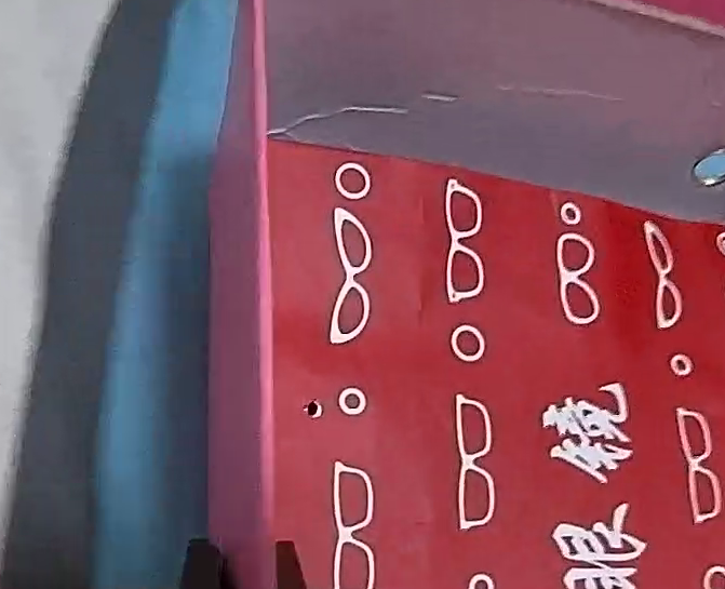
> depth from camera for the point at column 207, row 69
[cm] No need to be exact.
29 cm
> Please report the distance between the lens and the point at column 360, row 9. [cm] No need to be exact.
20 cm
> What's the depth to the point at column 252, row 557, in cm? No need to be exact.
12 cm
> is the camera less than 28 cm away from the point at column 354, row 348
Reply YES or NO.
YES
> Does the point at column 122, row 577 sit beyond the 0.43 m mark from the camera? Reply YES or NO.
NO
